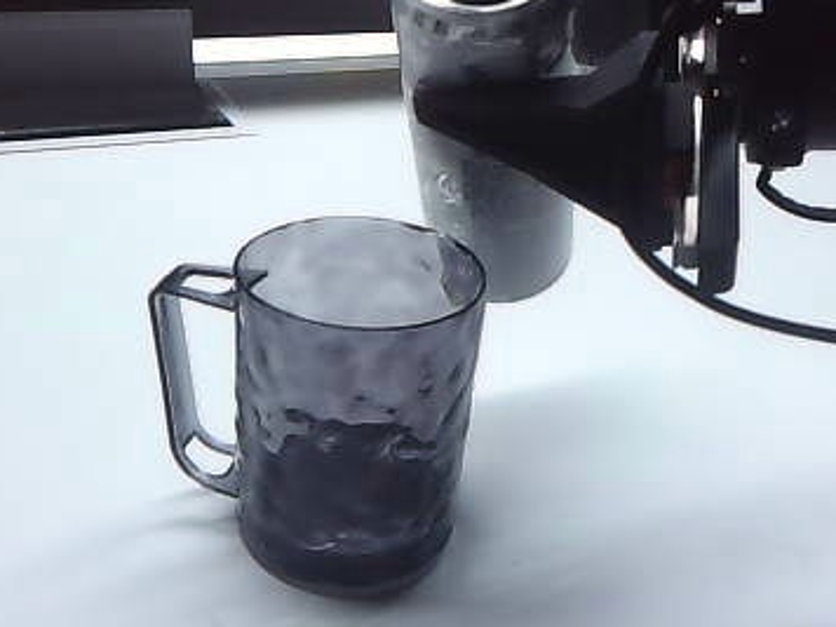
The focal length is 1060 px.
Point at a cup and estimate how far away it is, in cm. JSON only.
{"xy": [346, 402], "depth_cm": 30.0}
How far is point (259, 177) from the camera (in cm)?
62.9
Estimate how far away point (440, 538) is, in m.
0.346
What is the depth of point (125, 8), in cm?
74.4
